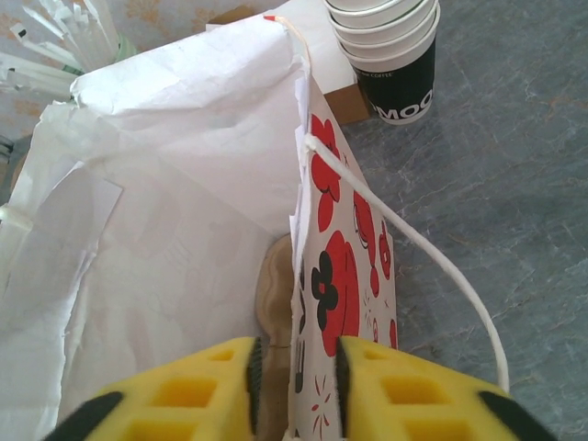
Best lateral move for the gripper to line up with the bag at <160, 184>: left.
Pushing the bag at <160, 184> to the brown cup carrier at <277, 275> moves it, in depth from the camera, farther
Sliding the brown cup carrier at <277, 275> over to the bag at <160, 184> would move it in the image in this vertical direction: up.
The brown cup carrier at <277, 275> is placed, relative to the bag at <160, 184>, to the right in this shot.
